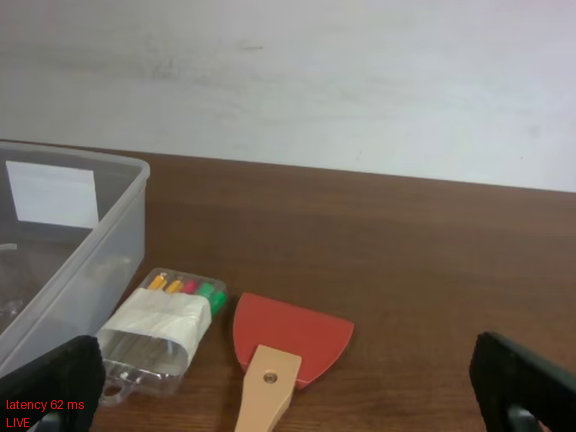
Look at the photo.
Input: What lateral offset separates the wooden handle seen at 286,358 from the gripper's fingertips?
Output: Around 0.1 inches left.
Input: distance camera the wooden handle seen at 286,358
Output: About 11.2 inches from the camera.
